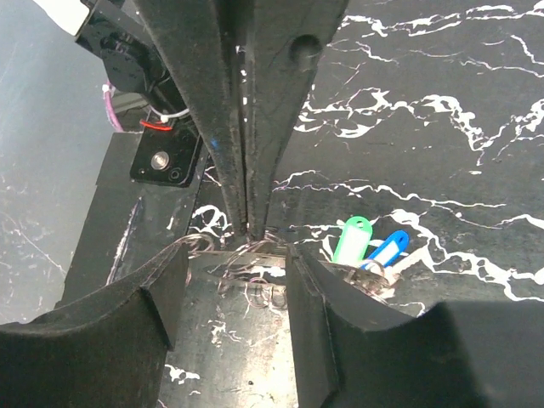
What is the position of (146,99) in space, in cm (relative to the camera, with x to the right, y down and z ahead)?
(-12.1, -10.0, 35.0)

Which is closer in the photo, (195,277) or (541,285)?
(541,285)

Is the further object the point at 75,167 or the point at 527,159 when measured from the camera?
the point at 75,167

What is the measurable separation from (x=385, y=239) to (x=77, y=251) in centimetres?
29.6

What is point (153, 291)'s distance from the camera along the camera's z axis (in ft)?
0.31

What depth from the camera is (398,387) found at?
4.6cm

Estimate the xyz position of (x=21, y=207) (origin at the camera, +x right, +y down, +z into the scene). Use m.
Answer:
(-0.288, 0.004, 0.406)

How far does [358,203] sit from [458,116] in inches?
4.30

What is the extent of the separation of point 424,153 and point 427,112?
3.9 centimetres

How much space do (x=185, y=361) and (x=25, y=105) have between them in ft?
1.31

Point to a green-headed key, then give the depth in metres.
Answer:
[352, 239], 0.290 metres

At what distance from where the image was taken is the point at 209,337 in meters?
0.30

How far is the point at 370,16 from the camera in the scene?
14.44 inches

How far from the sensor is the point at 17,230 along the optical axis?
396mm

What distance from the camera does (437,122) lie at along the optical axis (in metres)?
0.31

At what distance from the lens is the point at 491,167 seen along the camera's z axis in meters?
0.29

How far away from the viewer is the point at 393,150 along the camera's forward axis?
1.035ft

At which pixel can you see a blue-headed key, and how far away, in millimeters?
(389, 248), 281 millimeters

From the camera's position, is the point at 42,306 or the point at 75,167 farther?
the point at 75,167
